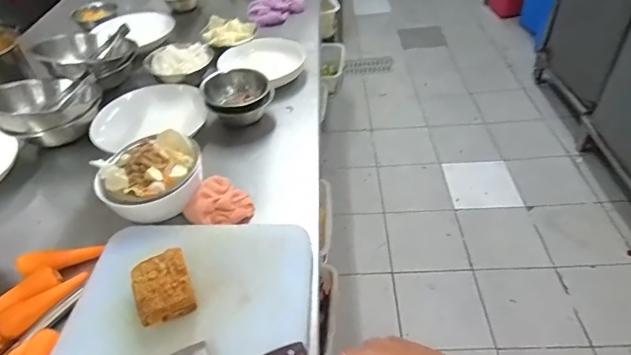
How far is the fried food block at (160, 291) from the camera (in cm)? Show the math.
Opposite edges: (154, 255), (172, 319)
True span ≈ 9.5 cm
Apparent span = sqrt((172 - 154)^2 + (319 - 255)^2) = 66 px
Focal length ≈ 420 px
Distance = focal length * true span / apparent span = 420 * 9.5 / 66 = 60.5 cm
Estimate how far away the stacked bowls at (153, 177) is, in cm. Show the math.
Opposite edges: (94, 177), (203, 176)
True span ≈ 20.0 cm
Apparent span = sqrt((203 - 94)^2 + (177 - 176)^2) = 109 px
Distance = focal length * true span / apparent span = 420 * 20.0 / 109 = 77.1 cm
